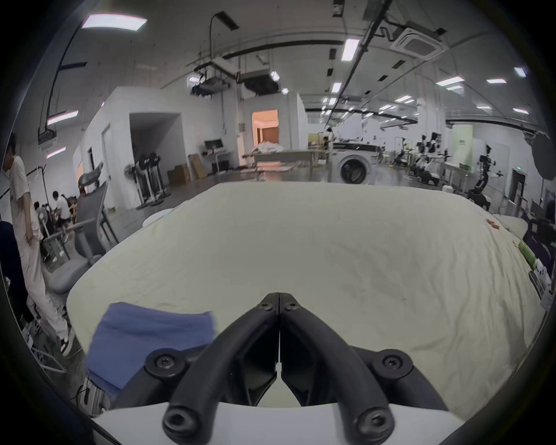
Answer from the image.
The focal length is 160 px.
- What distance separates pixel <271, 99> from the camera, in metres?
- 5.539 m.
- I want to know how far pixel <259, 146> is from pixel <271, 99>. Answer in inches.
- 212.9 in.
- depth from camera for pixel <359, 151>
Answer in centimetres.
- 174.9 cm.
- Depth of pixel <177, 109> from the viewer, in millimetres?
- 3675 mm.
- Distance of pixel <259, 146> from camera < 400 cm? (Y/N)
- Y.
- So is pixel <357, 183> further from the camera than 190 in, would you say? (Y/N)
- N.
